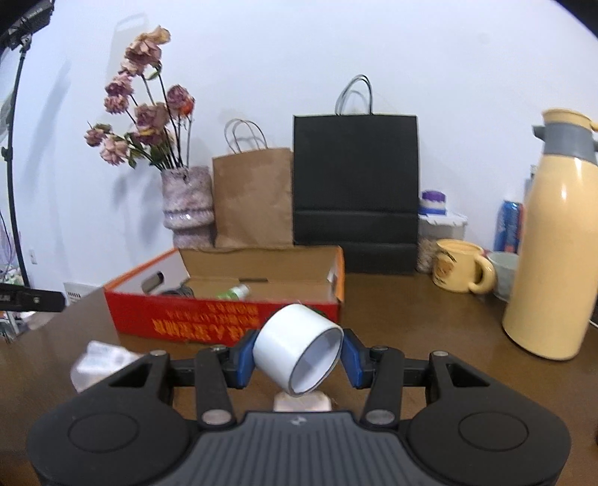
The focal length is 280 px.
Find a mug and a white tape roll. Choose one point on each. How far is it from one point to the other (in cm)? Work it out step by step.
Mug: pixel (458, 260), depth ≈ 43.8 cm
White tape roll: pixel (298, 345), depth ≈ 11.4 cm
Difference across the image ≈ 28.5 cm
Depth difference = 43.8 - 11.4 = 32.4 cm
Straight-line distance = √(difference across the image² + depth difference²) = √(28.5² + 32.4²) = 43.2 cm
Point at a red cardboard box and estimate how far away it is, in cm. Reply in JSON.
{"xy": [308, 276], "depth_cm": 51.6}
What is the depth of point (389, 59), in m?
0.50
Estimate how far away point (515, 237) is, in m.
0.52
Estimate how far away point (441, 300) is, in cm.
42.3
